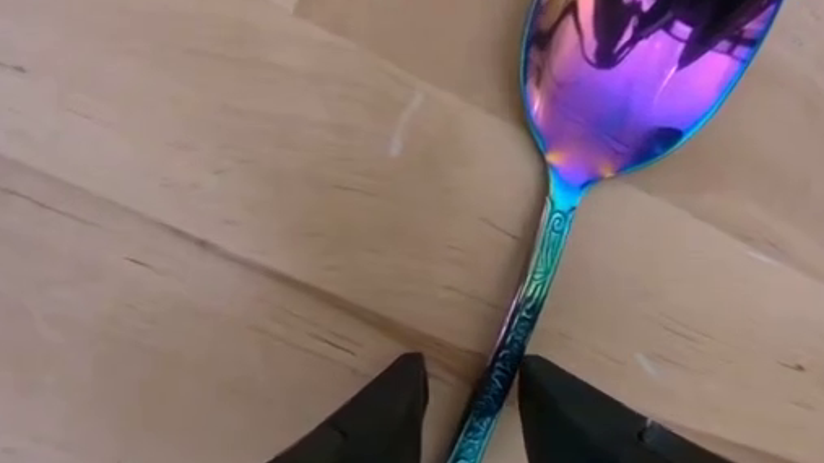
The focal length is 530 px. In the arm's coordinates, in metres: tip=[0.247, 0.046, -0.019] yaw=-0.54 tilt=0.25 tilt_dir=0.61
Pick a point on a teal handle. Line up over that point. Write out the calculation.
Teal handle: pixel (519, 328)
Where the gripper would land: (476, 372)
Error right in the picture ≈ 0.005 m
Error up in the picture ≈ 0.011 m
Picture right, in the arm's axes = (cos(yaw), sin(yaw)) = (cos(-0.54), sin(-0.54)) = (0.858, -0.514)
Picture up, in the arm's axes = (-sin(yaw), cos(yaw)) = (0.514, 0.858)
Move = error right · picture right + error up · picture up = 0.005 · (0.858, -0.514) + 0.011 · (0.514, 0.858) = (0.010, 0.007) m
New position = tip + move = (0.247, 0.046) + (0.010, 0.007) = (0.257, 0.053) m
Length of the move = √(0.010² + 0.007²) = 0.012 m
Lined up already (within 0.02 m)? 0.012 < 0.02, so yes
